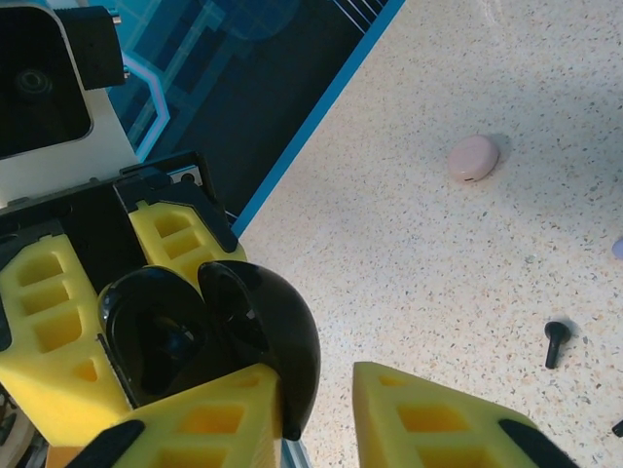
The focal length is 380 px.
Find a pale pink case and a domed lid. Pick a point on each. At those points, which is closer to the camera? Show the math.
Pale pink case: at (473, 158), depth ≈ 36.7 cm
Domed lid: at (282, 342), depth ≈ 7.8 cm
Depths: 7.8 < 36.7
Closer: domed lid
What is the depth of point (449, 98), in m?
0.46
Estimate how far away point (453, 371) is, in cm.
31.4
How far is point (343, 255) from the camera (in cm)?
47.7
